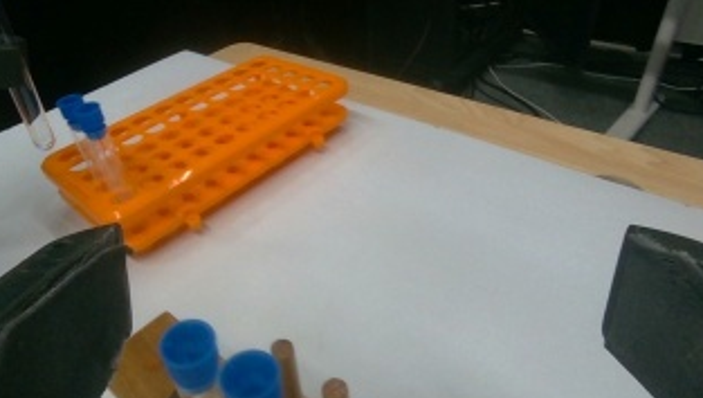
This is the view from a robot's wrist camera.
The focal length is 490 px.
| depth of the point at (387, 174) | 40.7 cm |
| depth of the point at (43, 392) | 6.0 cm |
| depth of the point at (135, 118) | 41.5 cm |
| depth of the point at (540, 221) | 35.2 cm |
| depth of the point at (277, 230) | 36.0 cm |
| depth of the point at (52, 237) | 36.8 cm |
